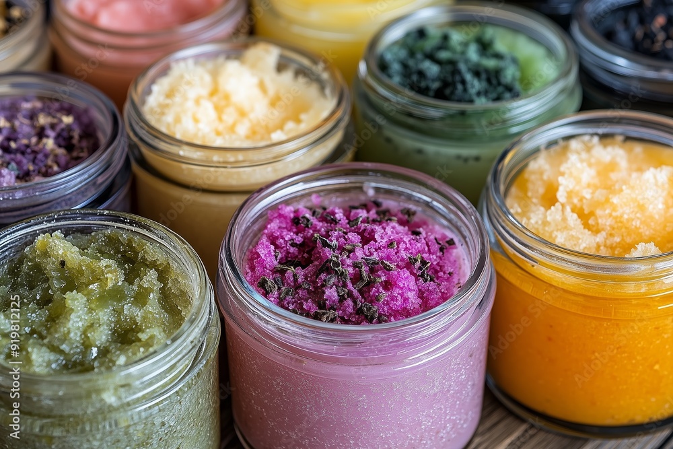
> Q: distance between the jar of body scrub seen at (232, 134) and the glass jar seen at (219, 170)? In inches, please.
0.6 in
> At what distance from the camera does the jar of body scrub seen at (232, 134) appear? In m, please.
0.330 m
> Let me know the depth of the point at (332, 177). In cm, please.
31.8 cm
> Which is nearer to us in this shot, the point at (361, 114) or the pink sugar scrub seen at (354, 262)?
The pink sugar scrub seen at (354, 262)
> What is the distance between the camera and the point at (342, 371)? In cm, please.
27.4 cm
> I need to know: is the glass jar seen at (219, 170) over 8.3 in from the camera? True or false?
True
